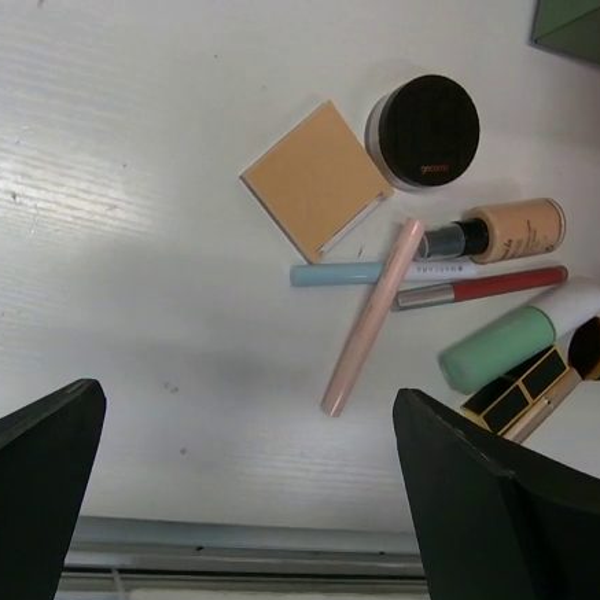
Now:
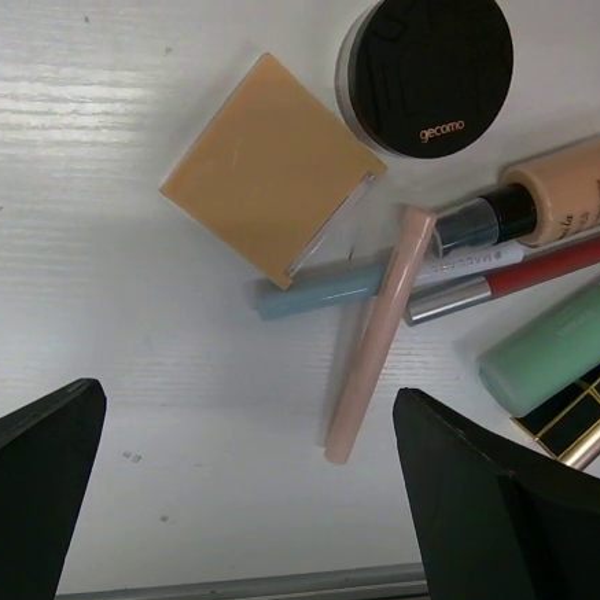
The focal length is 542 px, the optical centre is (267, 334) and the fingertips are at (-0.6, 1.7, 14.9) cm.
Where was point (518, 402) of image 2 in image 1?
[467, 385]
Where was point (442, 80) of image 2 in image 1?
[437, 137]
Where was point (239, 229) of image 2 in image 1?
[290, 214]
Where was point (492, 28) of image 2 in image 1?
[469, 112]
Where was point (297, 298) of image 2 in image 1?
[320, 274]
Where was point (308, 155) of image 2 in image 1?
[344, 172]
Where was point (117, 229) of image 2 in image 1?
[203, 200]
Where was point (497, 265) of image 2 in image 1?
[459, 277]
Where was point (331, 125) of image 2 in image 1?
[362, 156]
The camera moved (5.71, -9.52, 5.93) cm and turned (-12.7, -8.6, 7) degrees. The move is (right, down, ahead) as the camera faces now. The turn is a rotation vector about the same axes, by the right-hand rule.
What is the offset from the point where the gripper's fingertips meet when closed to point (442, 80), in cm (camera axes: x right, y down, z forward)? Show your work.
Same point in image 1: (437, 137)
Lens distortion: small
Corrected for the turn = (437, 137) rotated by (12.7, 8.6, -7) degrees = (521, -62)
Disparity in y = -62 − 80 = -142 px
Pixels from centre = -62 − 334 = -396 px
Depth = (focal length × move down − pixels from centre × move ahead) ÷ disparity = (542 × (-9.52) − (-396) × 5.93) ÷ (-142) = (-5159.84 − (-2348.28)) ÷ (-142) = -2811.56 ÷ (-142) = 19.8 cm
Right of the camera ≈ 6.5 cm
Down from the camera ≈ -9.4 cm
Offset = (right, down, depth) − fingertips = (6.5, -9.4, 19.8) − (-0.6, 1.7, 14.9) = (7.1, -11.1, 4.9) cm
Is that point where the fingertips would close? no
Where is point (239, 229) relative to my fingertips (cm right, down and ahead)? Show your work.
Same point in image 1: (290, 214)
Lens distortion: small
Corrected for the turn = (290, 214) rotated by (12.7, 8.6, -7) degrees = (354, 69)
Disparity in y = 69 − 229 = -160 px
Pixels from centre = 69 − 334 = -265 px
Depth = (focal length × move down − pixels from centre × move ahead) ÷ disparity = (542 × (-9.52) − (-265) × 5.93) ÷ (-160) = (-5159.84 − (-1571.45)) ÷ (-160) = -3588.39 ÷ (-160) = 22.4 cm
Right of the camera = (x − centre x) × depth ÷ focal length = (239 − 267) × 22.4 ÷ 542 = -1.2 cm
Down from the camera = (y − centre y) × depth ÷ focal length = (229 − 334) × 22.4 ÷ 542 = -4.3 cm
Offset = (right, down, depth) − fingertips = (-1.2, -4.3, 22.4) − (-0.6, 1.7, 14.9) = (-0.6, -6.0, 7.5) cm
Is that point where the fingertips would close? no
